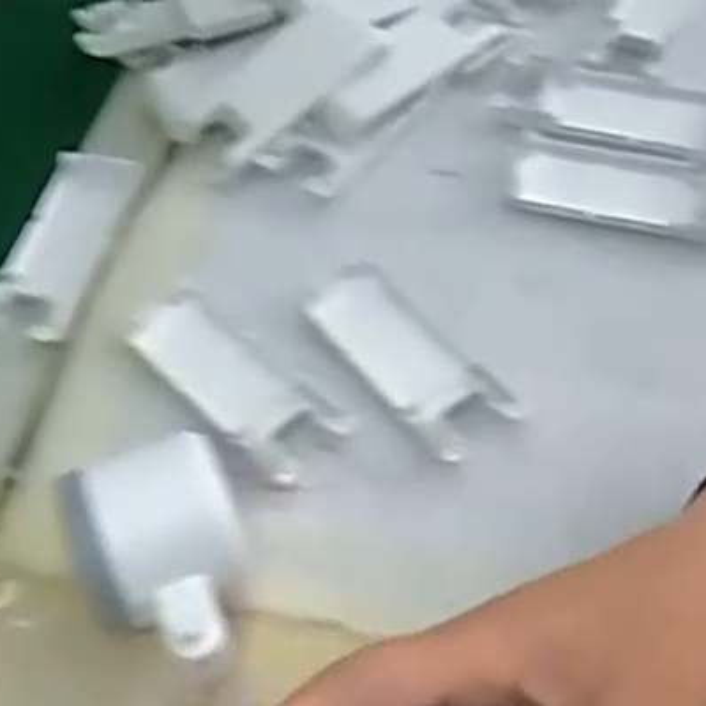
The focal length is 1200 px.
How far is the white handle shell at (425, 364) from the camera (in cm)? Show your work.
Edge pixels: (309, 300), (464, 456)
True span ≈ 9.1 cm
Span in the image = sqrt((464 - 309)^2 + (456 - 300)^2) = 220 px
Distance = focal length * true span / span in the image = 1200 * 9.1 / 220 = 49.6 cm
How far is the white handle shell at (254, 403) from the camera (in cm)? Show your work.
Edge pixels: (134, 325), (299, 485)
True span ≈ 9.5 cm
Span in the image = sqrt((299 - 134)^2 + (485 - 325)^2) = 230 px
Distance = focal length * true span / span in the image = 1200 * 9.5 / 230 = 49.6 cm
